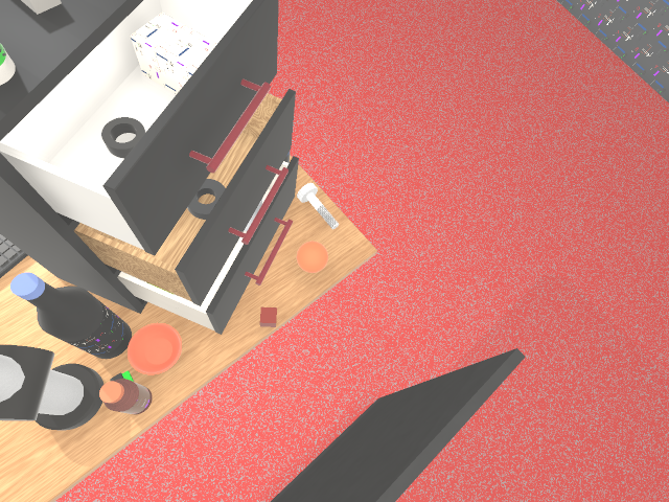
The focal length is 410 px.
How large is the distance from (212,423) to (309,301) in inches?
38.48

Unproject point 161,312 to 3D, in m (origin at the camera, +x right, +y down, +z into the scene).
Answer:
(-0.338, 0.120, 0.802)

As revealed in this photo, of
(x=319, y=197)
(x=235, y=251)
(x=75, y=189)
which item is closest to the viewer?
(x=75, y=189)

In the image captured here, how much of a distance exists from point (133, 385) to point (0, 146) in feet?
1.324

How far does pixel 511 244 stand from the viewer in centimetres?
209.3

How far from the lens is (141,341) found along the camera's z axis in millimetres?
762

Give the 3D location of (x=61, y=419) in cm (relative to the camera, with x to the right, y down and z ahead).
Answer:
(-44.9, 27.7, 67.3)

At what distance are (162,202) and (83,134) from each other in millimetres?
197

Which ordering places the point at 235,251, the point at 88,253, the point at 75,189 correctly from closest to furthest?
the point at 75,189 → the point at 88,253 → the point at 235,251

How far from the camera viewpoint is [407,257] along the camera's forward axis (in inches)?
77.60

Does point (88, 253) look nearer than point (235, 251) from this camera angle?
Yes

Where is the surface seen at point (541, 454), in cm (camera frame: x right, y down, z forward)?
(85.4, 83.7, 168.6)

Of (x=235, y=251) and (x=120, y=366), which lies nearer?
(x=120, y=366)

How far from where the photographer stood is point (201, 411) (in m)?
1.565

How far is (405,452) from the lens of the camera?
28.24 inches

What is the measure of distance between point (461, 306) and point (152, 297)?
1.498 meters

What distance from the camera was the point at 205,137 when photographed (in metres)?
0.493

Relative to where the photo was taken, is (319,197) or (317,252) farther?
(319,197)

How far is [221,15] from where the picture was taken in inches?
22.69

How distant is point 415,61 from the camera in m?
2.552

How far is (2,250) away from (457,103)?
2.334 metres

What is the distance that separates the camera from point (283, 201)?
836mm

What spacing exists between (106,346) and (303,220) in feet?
1.507
